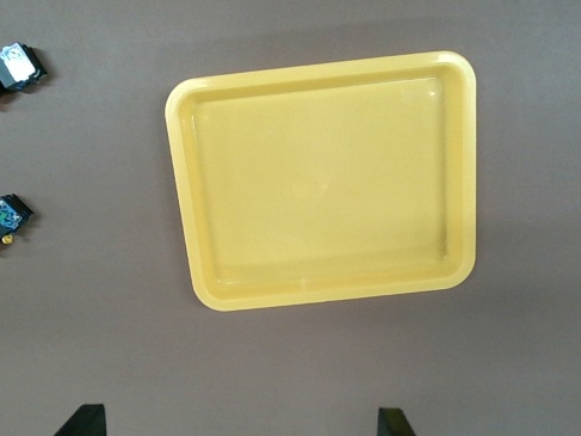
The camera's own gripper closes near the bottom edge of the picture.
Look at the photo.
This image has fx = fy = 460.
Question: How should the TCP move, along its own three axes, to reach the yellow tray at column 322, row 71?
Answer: right 2.5 inches, then up 8.3 inches, then forward 14.2 inches

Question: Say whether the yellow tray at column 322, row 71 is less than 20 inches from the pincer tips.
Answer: yes

